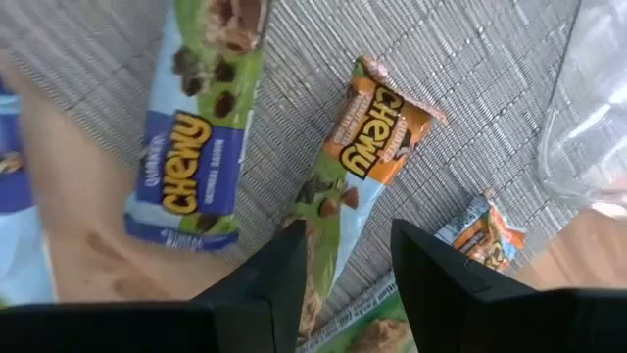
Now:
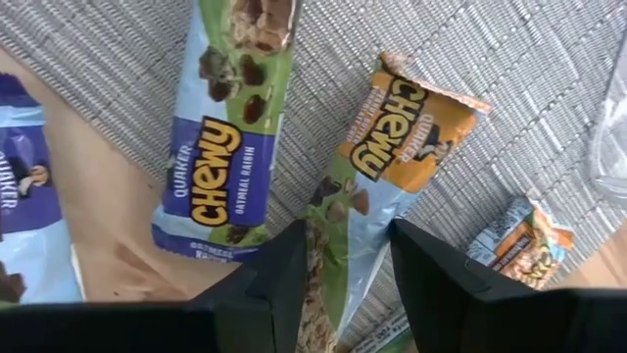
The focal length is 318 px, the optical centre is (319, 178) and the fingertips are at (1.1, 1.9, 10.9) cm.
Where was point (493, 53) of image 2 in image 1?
[450, 61]
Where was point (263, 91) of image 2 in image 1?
[232, 88]
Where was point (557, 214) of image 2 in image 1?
[510, 212]
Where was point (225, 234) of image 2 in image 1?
[195, 223]
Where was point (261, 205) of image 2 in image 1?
[229, 195]
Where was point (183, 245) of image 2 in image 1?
[154, 233]
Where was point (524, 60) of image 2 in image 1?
[478, 69]
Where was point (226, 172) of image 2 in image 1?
[196, 163]
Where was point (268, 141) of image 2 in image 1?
[237, 135]
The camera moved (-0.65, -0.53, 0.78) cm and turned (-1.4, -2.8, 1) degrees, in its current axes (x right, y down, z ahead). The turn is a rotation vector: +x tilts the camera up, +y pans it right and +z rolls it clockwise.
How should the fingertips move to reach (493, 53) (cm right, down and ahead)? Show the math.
In image 1: (450, 61)
Lens distortion: small
Without the rotation = (450, 61) rotated by (1.4, 2.8, -1) degrees = (468, 47)
Disparity in x = 468 - 493 = -25 px
Pixels from centre = 468 - 319 = 149 px
Depth = (focal length · move right - pixels from centre · move ahead) / disparity = (318 · (-0.65) - 149 · 0.78) / (-25) = (-206.7 - 116.22) / (-25) = -322.92 / (-25) = 12.9 cm
Right of the camera = (x - centre x) · depth / focal length = (493 - 319) · 12.9 / 318 = 7.1 cm
Down from the camera = (y - centre y) · depth / focal length = (53 - 178) · 12.9 / 318 = -5.1 cm
Offset = (right, down, depth) - fingertips = (7.1, -5.1, 12.9) - (1.1, 1.9, 10.9) = (6.0, -7.0, 2.0) cm
Is that point where the fingertips would close? no
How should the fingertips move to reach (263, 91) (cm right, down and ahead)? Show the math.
In image 1: (232, 88)
Lens distortion: small
Without the rotation = (232, 88) rotated by (1.4, 2.8, -1) degrees = (246, 82)
Disparity in x = 246 - 263 = -17 px
Pixels from centre = 246 - 319 = -73 px
Depth = (focal length · move right - pixels from centre · move ahead) / disparity = (318 · (-0.65) - (-73) · 0.78) / (-17) = (-206.7 - (-56.94)) / (-17) = -149.76 / (-17) = 8.8 cm
Right of the camera = (x - centre x) · depth / focal length = (263 - 319) · 8.8 / 318 = -1.5 cm
Down from the camera = (y - centre y) · depth / focal length = (91 - 178) · 8.8 / 318 = -2.4 cm
Offset = (right, down, depth) - fingertips = (-1.5, -2.4, 8.8) - (1.1, 1.9, 10.9) = (-2.6, -4.3, -2.1) cm
Is that point where the fingertips would close? no
